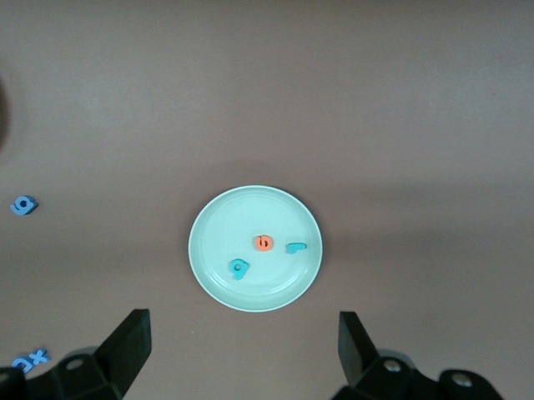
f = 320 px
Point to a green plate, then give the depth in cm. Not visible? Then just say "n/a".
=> (217, 226), 48.9 centimeters
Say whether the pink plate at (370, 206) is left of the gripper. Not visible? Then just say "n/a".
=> n/a
